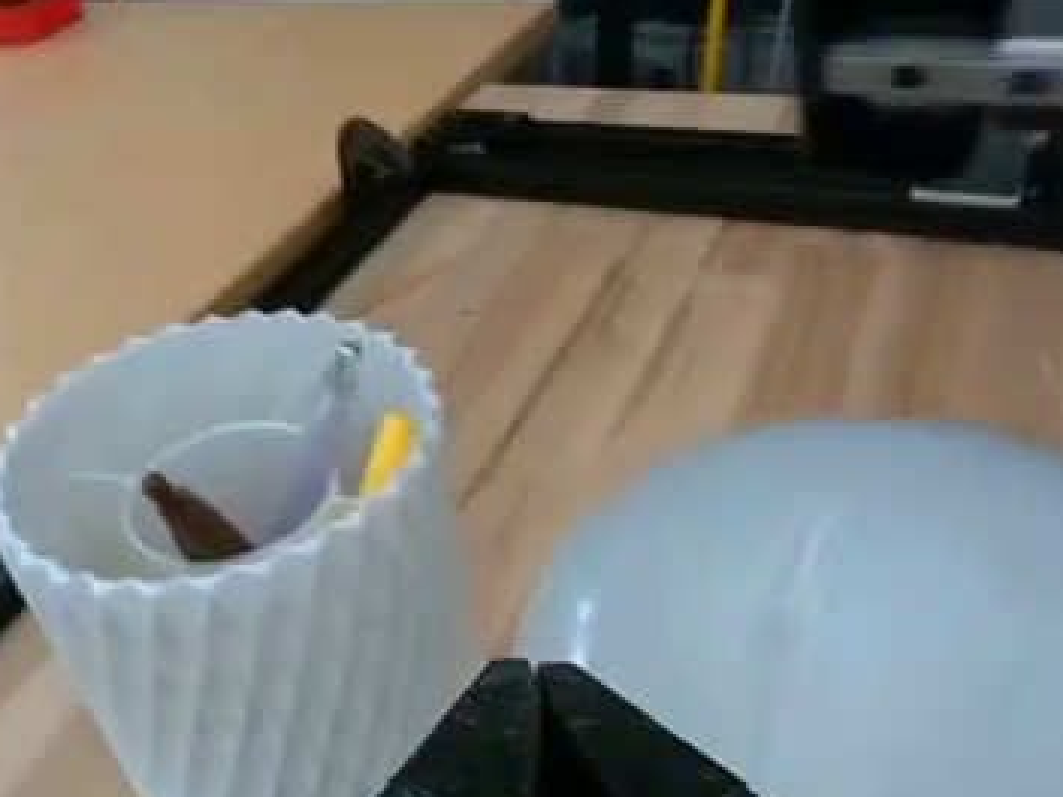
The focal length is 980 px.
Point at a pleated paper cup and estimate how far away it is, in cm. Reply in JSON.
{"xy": [270, 665], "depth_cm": 23.6}
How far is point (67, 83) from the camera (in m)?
0.926
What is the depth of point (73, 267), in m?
0.627
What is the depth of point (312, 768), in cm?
26.5
